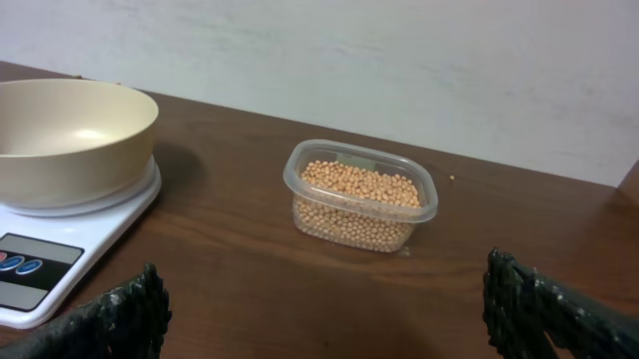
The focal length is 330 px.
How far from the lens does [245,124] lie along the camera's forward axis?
571mm

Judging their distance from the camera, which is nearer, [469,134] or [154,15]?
[154,15]

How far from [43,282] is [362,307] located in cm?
25.2

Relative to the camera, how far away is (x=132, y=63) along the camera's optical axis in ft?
1.941

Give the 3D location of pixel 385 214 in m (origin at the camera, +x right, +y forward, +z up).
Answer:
(0.065, 0.302, -0.034)

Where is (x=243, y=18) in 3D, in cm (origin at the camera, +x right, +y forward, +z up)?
(-12.2, 53.6, 26.6)

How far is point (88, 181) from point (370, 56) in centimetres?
45.2

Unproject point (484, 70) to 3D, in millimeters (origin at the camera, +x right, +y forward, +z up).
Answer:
(285, 544, 182)

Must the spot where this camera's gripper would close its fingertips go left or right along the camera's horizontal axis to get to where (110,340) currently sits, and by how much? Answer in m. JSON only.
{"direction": "left", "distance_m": 0.048}

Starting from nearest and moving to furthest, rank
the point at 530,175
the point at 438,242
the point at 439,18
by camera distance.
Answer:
1. the point at 438,242
2. the point at 439,18
3. the point at 530,175

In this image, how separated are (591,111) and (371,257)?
51.7 cm

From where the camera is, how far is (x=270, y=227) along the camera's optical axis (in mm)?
356

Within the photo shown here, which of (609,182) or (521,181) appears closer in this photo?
(521,181)

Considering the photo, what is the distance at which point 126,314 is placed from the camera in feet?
0.262

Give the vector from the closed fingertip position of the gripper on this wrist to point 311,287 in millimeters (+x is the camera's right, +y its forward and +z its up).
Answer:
(-5, 204, -67)

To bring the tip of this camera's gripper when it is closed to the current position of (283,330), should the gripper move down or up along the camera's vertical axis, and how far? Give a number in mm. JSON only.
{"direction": "down", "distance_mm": 87}

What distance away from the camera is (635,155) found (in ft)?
1.953

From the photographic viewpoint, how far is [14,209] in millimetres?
274

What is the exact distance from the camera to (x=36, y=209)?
27.0cm

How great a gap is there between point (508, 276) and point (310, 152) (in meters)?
0.312

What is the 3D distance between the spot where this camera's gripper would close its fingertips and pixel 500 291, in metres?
0.049

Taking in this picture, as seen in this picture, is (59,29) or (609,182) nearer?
(59,29)

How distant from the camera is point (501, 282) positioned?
0.084 meters

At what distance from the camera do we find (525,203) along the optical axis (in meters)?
0.504

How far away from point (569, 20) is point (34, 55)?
0.928 metres

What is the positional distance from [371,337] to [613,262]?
0.365 m

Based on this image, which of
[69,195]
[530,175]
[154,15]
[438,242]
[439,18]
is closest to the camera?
[69,195]
